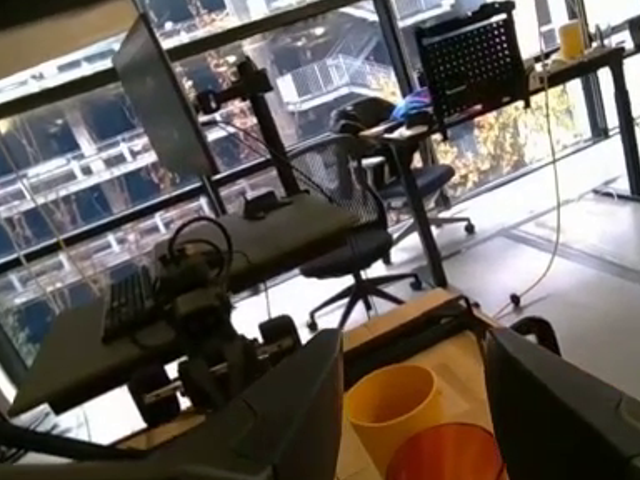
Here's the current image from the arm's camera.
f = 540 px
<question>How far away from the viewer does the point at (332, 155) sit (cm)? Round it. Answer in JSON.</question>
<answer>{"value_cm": 366}</answer>
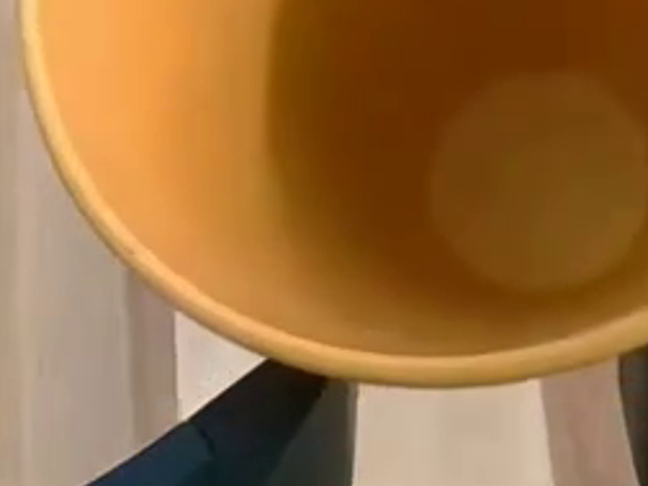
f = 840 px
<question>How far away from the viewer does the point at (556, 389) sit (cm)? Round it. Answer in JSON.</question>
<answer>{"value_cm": 18}</answer>
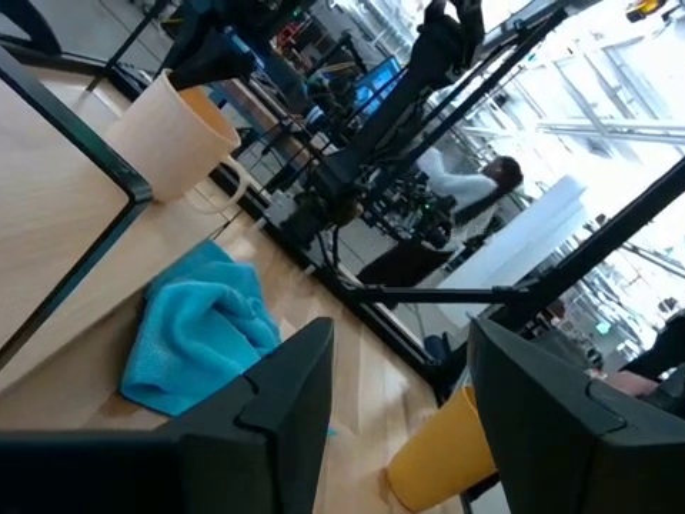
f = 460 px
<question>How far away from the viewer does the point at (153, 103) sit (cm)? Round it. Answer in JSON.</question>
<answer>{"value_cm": 40}</answer>
